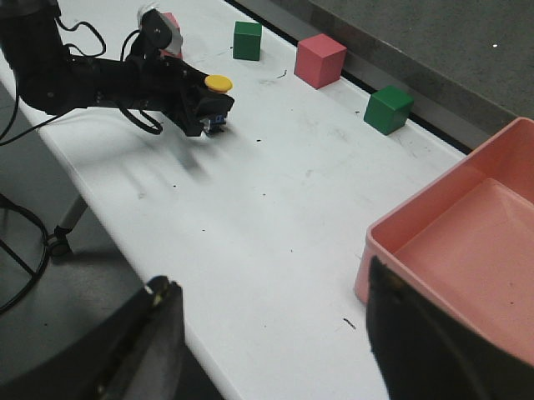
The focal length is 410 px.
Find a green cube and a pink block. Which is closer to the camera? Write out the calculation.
Green cube: at (390, 104), depth ≈ 61.1 cm
Pink block: at (319, 54), depth ≈ 67.3 cm
Compare the depths: 61.1 < 67.3
Answer: green cube
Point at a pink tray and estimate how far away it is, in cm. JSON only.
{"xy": [459, 241], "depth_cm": 50.2}
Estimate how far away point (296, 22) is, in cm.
78.2
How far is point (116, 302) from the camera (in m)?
1.19
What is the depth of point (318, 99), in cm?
69.1
